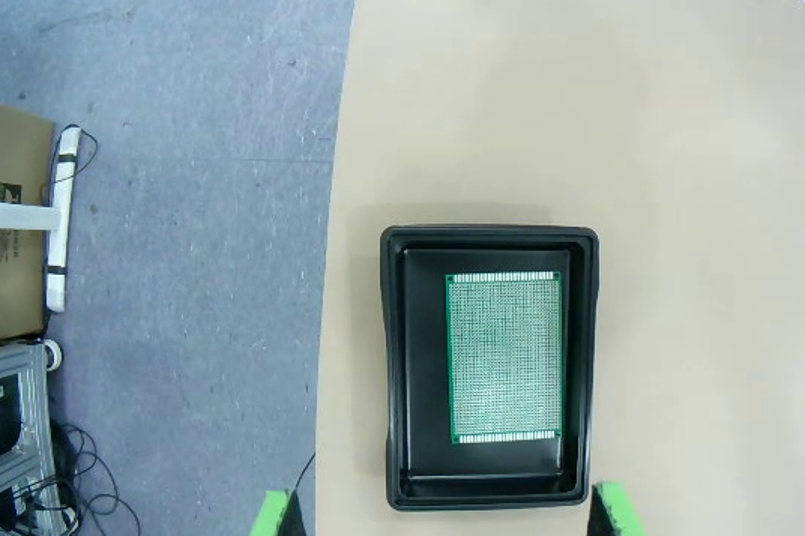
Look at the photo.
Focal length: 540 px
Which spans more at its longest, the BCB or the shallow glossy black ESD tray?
shallow glossy black ESD tray

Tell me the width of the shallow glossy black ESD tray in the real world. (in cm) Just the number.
13.3

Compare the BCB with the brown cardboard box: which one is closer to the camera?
BCB

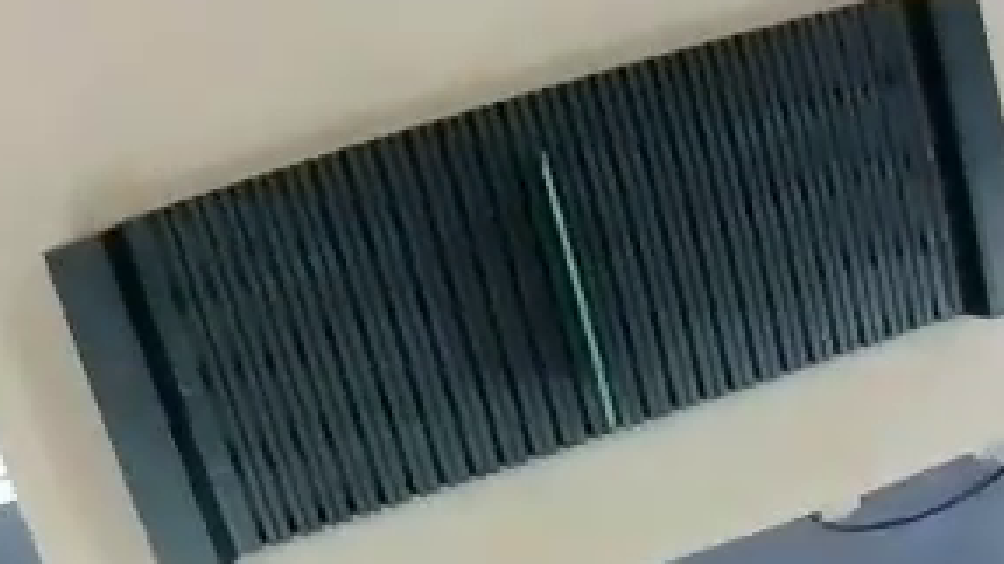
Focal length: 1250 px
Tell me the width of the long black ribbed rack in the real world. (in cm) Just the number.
17.5

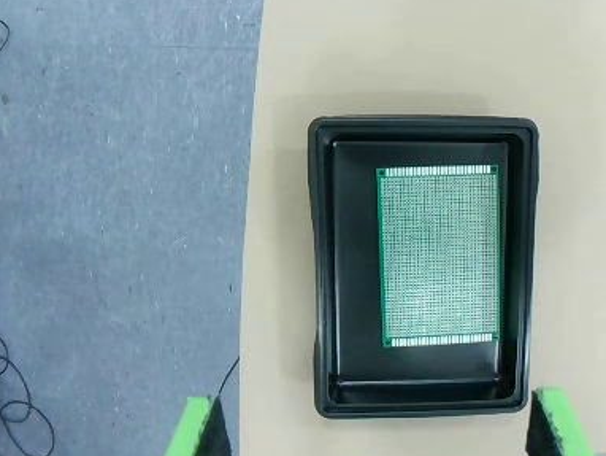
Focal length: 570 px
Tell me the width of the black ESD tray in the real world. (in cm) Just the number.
13.2

